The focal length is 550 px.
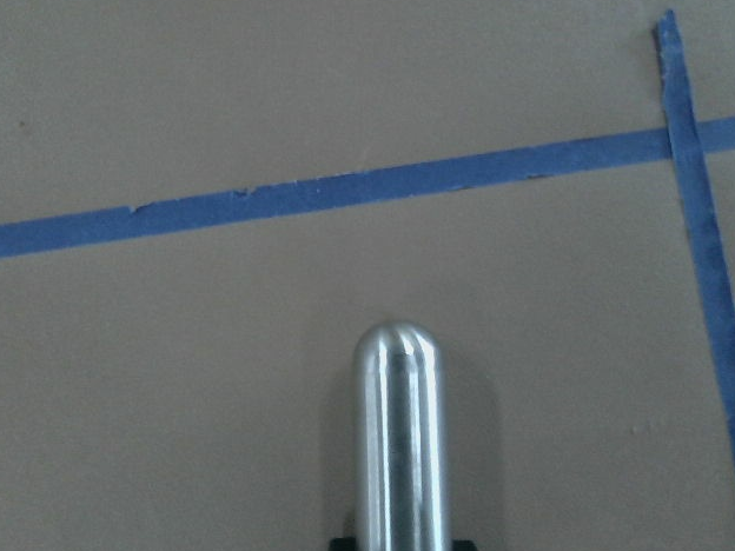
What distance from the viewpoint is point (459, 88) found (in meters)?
0.168

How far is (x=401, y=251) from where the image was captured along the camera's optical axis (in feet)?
0.536

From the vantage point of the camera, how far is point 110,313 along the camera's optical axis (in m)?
0.159

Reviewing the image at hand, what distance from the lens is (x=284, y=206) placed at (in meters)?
0.163

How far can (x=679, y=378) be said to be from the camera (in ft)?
0.533

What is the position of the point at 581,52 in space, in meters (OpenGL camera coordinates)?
(0.066, 0.069, -0.170)

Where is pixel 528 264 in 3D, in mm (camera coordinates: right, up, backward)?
(48, 3, -164)

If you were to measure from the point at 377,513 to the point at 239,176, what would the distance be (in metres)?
0.102

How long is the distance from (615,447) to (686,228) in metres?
0.069

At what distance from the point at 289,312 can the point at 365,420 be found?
0.039m

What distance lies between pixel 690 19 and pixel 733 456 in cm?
13.5

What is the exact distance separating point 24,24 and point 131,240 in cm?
7.5

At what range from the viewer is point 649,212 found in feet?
0.547

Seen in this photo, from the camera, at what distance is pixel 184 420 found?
0.516 feet

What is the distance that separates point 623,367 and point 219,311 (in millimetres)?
120

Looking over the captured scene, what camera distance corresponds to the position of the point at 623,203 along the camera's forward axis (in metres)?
0.167

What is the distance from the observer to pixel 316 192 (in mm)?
164

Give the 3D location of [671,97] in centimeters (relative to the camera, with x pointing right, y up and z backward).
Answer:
(9.4, 5.5, -17.0)
